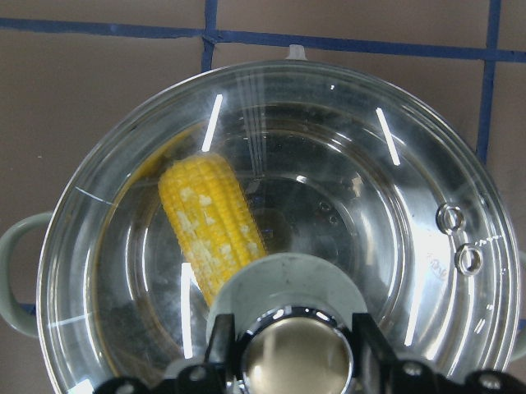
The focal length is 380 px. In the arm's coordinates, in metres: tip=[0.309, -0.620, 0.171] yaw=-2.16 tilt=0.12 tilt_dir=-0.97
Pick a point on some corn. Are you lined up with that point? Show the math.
Corn: at (210, 219)
Going straight down, the gripper lands at: (292, 334)
Offset right in the image ≈ -0.040 m
Offset up in the image ≈ 0.045 m
Image right, in the arm's axes = (cos(yaw), sin(yaw)) = (cos(-2.16), sin(-2.16)) = (-0.556, -0.831)
Image up, in the arm's axes = (-sin(yaw), cos(yaw)) = (0.831, -0.556)
Move = offset right × image right + offset up × image up = -0.040 × (-0.556, -0.831) + 0.045 × (0.831, -0.556) = (0.060, 0.008) m
New position = tip + move = (0.309, -0.620) + (0.060, 0.008) = (0.369, -0.612) m
Distance to move = √(0.060² + 0.008²) = 0.061 m
Lined up (within 0.02 m)? 0.061 ≥ 0.02, so no
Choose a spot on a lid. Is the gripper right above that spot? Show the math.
Lid: at (357, 180)
Going straight down, the gripper lands at: (292, 334)
Offset right in the image ≈ 0.059 m
Offset up in the image ≈ 0.068 m
Image right, in the arm's axes = (cos(yaw), sin(yaw)) = (cos(-2.16), sin(-2.16)) = (-0.556, -0.831)
Image up, in the arm's axes = (-sin(yaw), cos(yaw)) = (0.831, -0.556)
Move = offset right × image right + offset up × image up = 0.059 × (-0.556, -0.831) + 0.068 × (0.831, -0.556) = (0.024, -0.087) m
New position = tip + move = (0.309, -0.620) + (0.024, -0.087) = (0.333, -0.707) m
Distance to move = √(0.024² + (-0.087)²) = 0.090 m
Lined up (within 0.02 m)? 0.090 ≥ 0.02, so no
